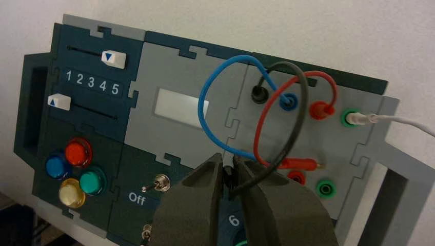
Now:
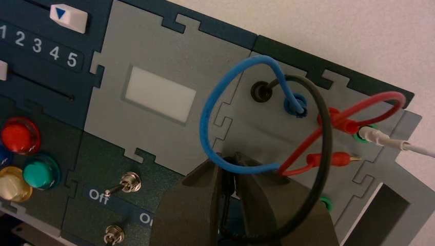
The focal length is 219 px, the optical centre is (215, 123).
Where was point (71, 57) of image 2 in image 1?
[114, 87]
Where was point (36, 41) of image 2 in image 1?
[90, 79]
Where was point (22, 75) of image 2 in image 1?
[80, 105]
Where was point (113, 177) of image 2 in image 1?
[147, 180]
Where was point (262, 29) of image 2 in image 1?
[263, 50]
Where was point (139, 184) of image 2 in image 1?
[169, 184]
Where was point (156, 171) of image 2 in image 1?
[182, 171]
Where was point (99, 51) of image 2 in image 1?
[134, 80]
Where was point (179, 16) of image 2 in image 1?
[191, 46]
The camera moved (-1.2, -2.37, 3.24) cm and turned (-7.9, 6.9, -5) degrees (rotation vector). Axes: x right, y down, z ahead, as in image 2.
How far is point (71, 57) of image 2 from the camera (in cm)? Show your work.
Same point in image 1: (114, 87)
Lens distortion: small
Corrected for the turn = (114, 87) rotated by (7.9, -6.9, 5) degrees = (81, 40)
Disparity in y = 40 - 57 = -17 px
Pixels from centre = 40 - 123 = -83 px
Depth = (focal length × move down - pixels from centre × move ahead) / disparity = (219 × (-2.37) - (-83) × 3.24) / (-17) = (-519.03 - (-268.92)) / (-17) = -250.11 / (-17) = 14.7 cm
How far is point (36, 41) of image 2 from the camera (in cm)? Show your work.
Same point in image 1: (90, 79)
Lens distortion: small
Corrected for the turn = (90, 79) rotated by (7.9, -6.9, 5) degrees = (52, 28)
Disparity in x = 52 - 36 = 16 px
Pixels from centre = 52 - 215 = -163 px
Depth = (focal length × move right - pixels from centre × move ahead) / disparity = (219 × (-1.2) - (-163) × 3.24) / 16 = (-262.8 - (-528.12)) / 16 = 265.32 / 16 = 16.6 cm
